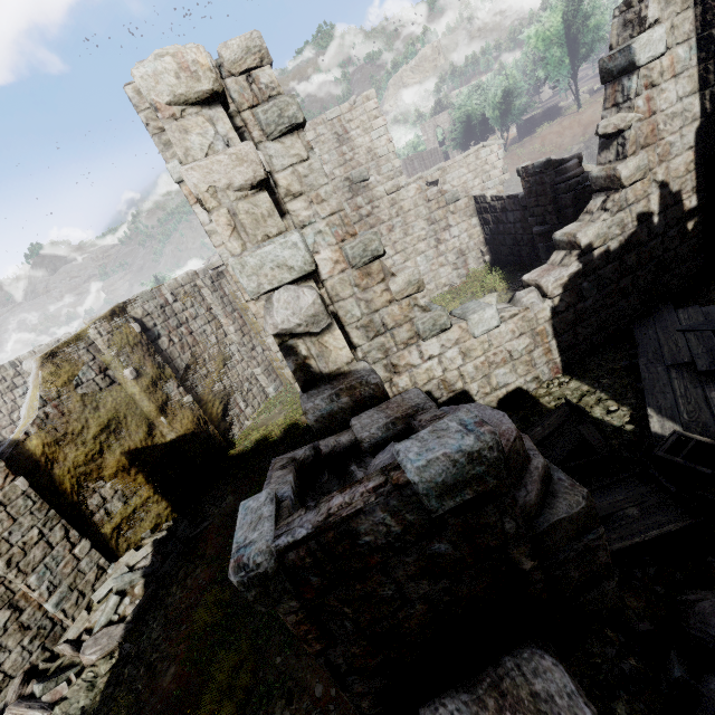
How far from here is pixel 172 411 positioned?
11789 millimetres

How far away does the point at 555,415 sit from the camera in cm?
667

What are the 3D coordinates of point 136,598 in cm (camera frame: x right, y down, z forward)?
(-537, 586, 870)

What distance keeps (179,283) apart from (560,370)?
42.6 ft

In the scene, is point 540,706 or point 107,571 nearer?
point 540,706

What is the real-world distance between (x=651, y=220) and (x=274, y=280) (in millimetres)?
8579

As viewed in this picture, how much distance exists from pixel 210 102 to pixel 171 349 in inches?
407

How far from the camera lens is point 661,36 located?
657cm

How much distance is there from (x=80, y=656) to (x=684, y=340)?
1371 centimetres

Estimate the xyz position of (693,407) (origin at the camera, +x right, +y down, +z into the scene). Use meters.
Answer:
(5.41, 0.80, 5.76)

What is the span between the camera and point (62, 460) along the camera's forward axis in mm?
8953

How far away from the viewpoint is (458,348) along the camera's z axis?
7473mm

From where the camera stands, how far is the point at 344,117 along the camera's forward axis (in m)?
18.2

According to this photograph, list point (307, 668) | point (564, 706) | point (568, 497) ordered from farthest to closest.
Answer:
point (307, 668) → point (568, 497) → point (564, 706)

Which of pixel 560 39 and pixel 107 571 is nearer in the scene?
pixel 107 571

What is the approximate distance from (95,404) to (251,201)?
9.27 metres

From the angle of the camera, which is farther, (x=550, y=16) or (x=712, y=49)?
(x=550, y=16)

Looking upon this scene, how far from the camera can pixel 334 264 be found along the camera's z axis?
648 centimetres

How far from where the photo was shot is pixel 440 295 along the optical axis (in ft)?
51.3

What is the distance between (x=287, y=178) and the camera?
594cm

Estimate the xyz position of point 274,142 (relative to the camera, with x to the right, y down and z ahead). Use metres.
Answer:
(-1.34, -3.47, 5.76)

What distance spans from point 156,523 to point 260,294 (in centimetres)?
1034

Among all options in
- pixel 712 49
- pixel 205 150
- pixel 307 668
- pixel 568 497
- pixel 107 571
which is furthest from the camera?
pixel 107 571
